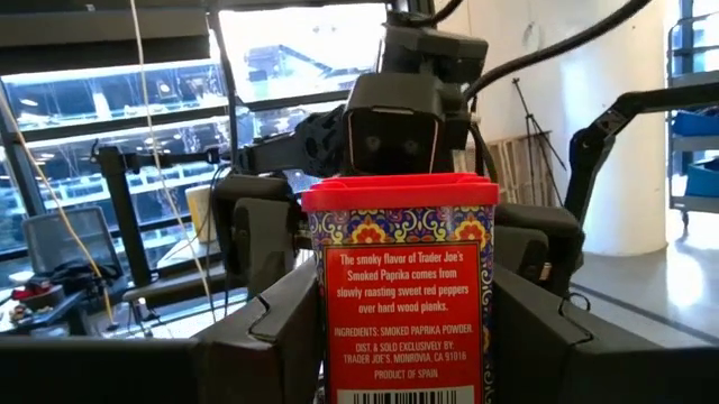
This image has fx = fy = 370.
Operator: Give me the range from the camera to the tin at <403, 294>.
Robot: 0.08 m
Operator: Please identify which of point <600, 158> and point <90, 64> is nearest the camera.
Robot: Point <600, 158>
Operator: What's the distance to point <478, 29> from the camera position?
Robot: 3.19 m
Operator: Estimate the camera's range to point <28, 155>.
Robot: 2.50 m
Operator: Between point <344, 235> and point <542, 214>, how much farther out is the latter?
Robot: 0.09 m
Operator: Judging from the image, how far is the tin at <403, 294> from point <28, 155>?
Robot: 3.38 m
